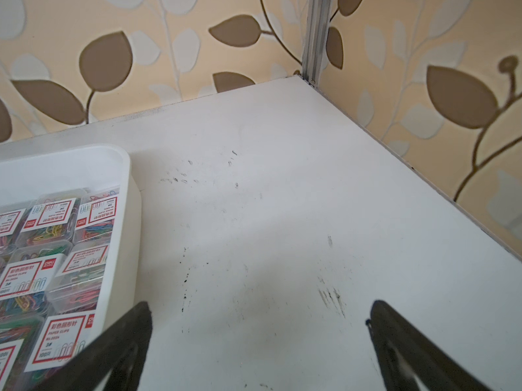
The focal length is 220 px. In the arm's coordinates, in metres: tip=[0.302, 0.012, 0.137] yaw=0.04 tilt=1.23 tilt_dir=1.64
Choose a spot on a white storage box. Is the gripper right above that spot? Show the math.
White storage box: pixel (3, 187)
Where the gripper would land: (268, 366)
Offset right in the picture ≈ -0.311 m
Offset up in the picture ≈ 0.152 m
Picture right, in the arm's axes = (cos(yaw), sin(yaw)) = (cos(0.04), sin(0.04)) = (0.999, 0.040)
Picture up, in the arm's axes = (-sin(yaw), cos(yaw)) = (-0.040, 0.999)
Move = offset right × picture right + offset up × picture up = -0.311 × (0.999, 0.040) + 0.152 × (-0.040, 0.999) = (-0.317, 0.139) m
Target = tip + move = (0.302, 0.012) + (-0.317, 0.139) = (-0.015, 0.151) m
Distance to move = √((-0.317)² + 0.139²) = 0.346 m
Lined up (within 0.02 m)? 0.346 ≥ 0.02, so no
